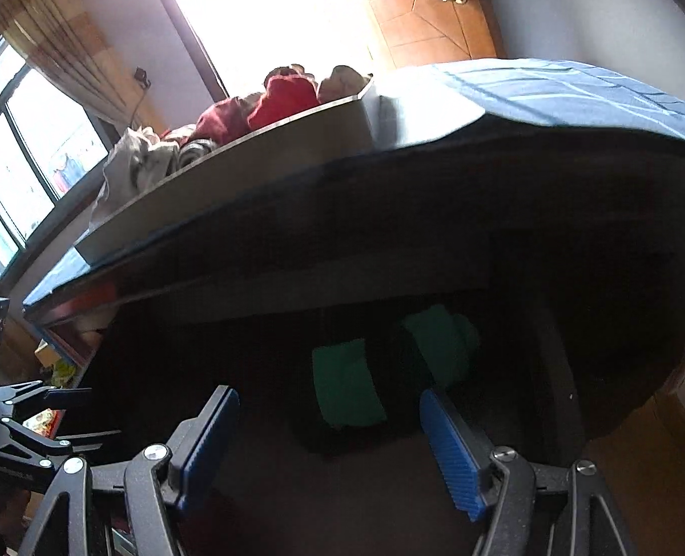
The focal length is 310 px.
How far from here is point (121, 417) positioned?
266 mm

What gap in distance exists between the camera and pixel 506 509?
0.049m

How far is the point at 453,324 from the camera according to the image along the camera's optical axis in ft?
0.614

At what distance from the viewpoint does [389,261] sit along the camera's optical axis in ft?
0.795

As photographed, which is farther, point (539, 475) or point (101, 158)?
point (101, 158)

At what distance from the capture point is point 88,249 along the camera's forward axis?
0.211 meters

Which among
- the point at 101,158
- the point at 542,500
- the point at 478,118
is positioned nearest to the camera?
the point at 542,500

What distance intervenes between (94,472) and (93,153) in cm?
177.4

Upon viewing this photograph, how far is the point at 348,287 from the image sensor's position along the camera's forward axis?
26.9 centimetres

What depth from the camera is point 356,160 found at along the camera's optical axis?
0.131m

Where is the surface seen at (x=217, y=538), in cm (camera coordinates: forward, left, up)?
(14.8, 8.8, -18.3)

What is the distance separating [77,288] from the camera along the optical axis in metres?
0.229

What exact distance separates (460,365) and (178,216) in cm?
20.2

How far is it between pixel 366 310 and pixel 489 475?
0.208 metres

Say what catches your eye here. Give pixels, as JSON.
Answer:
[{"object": "brown wooden door", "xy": [434, 14]}, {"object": "dark-framed window", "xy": [8, 164]}, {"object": "tabletop", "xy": [575, 94]}, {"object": "tan curtain", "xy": [59, 49]}]

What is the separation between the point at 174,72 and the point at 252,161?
1.340 m

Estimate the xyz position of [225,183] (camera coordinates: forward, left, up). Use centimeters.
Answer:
(15.7, 6.3, 5.3)

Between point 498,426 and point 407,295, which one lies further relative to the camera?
point 407,295
